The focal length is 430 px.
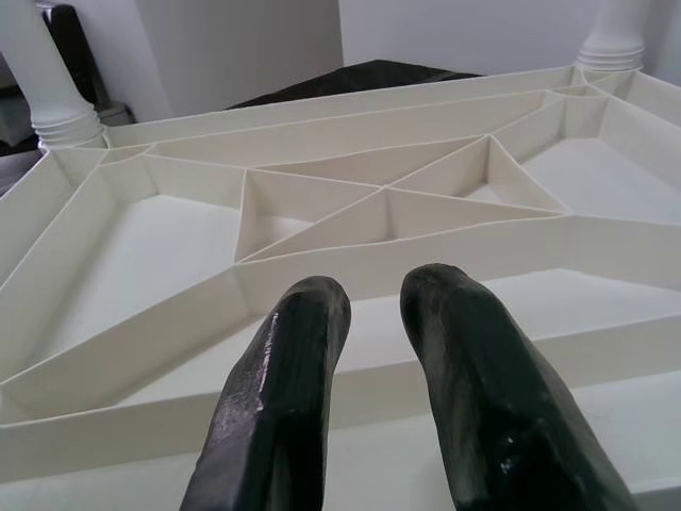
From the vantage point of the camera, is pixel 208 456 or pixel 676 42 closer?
pixel 208 456

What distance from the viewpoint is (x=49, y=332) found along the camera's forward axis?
198 mm

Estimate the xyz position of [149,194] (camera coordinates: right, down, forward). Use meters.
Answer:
(-0.134, -0.040, 0.304)

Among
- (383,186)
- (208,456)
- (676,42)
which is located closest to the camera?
(208,456)

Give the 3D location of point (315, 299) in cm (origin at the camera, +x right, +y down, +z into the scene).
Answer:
(-0.4, 0.9, 7.9)

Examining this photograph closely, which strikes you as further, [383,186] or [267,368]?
[383,186]

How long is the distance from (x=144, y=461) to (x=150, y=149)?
21.8 cm

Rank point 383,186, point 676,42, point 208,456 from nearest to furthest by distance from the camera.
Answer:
point 208,456, point 383,186, point 676,42

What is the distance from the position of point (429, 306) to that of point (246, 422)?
0.042 metres

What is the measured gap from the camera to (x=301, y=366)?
2.51 inches

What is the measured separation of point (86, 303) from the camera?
215mm

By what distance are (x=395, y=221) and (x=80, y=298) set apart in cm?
16.6

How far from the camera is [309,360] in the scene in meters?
0.065

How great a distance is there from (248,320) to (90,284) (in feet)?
0.326

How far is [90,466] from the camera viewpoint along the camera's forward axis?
144 millimetres

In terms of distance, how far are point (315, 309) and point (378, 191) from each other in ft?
0.505

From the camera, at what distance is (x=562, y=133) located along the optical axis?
32.9 cm

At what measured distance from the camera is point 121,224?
0.911 ft

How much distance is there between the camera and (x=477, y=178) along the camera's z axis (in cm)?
27.7

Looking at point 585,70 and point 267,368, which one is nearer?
point 267,368

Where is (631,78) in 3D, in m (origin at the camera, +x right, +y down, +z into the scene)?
(0.231, -0.136, 0.339)

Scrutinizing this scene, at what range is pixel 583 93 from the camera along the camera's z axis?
0.340 metres

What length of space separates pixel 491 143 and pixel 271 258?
169mm
